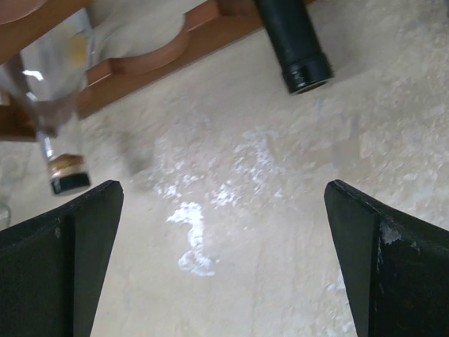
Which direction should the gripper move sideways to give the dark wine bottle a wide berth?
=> left
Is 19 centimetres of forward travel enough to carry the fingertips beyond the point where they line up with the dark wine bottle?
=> yep
